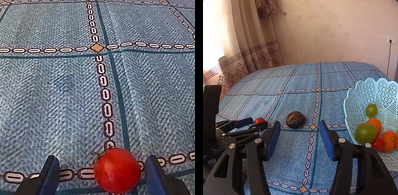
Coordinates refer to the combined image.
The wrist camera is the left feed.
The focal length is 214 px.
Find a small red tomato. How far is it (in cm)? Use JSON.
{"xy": [117, 170], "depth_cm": 11.2}
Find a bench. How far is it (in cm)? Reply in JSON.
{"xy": [41, 95], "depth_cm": 16.7}
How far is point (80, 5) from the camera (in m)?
0.28
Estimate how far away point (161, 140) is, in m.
0.15
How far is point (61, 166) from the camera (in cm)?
13.1
